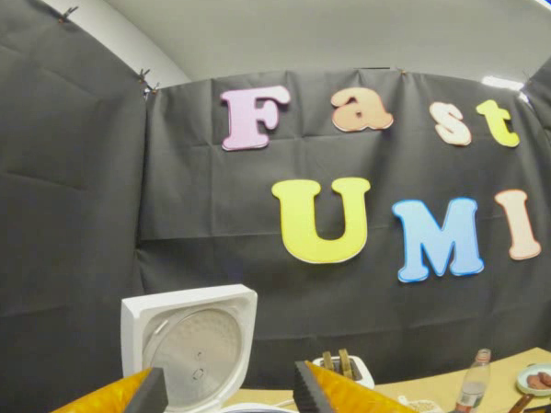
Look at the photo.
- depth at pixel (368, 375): 53cm.
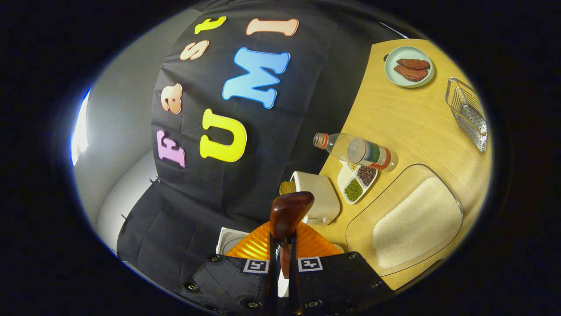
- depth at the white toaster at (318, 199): 45cm.
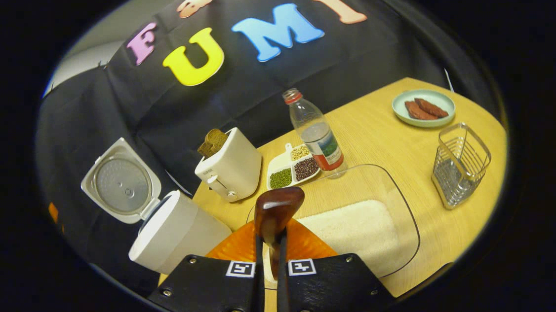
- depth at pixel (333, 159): 33cm.
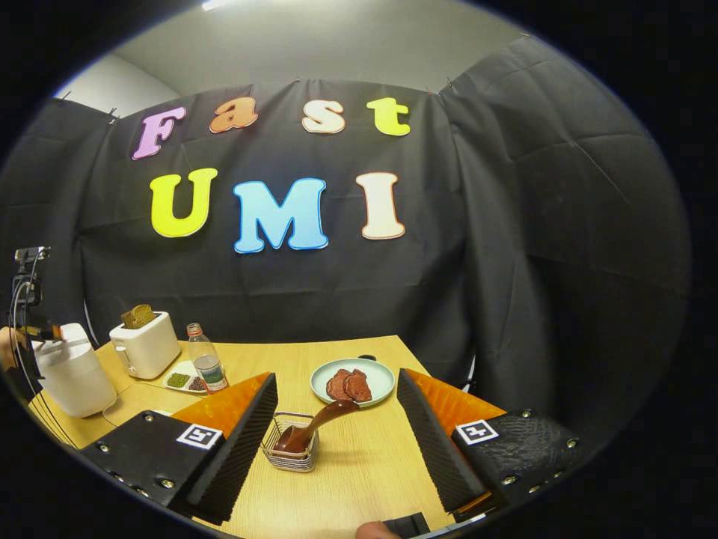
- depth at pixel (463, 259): 83cm.
